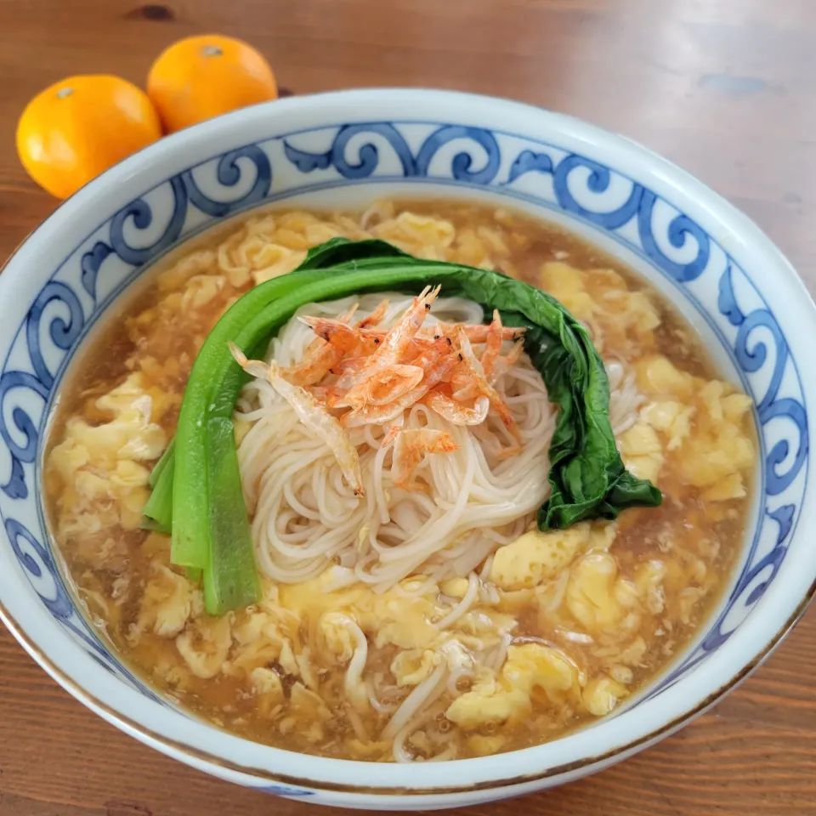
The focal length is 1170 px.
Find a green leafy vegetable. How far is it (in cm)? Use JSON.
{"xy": [346, 276], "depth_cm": 32.6}
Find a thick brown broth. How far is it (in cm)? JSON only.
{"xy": [549, 614], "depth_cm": 29.0}
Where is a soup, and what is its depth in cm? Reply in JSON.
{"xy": [401, 487], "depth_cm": 30.0}
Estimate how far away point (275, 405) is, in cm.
31.1
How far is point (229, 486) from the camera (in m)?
0.296
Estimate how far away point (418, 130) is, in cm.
34.6
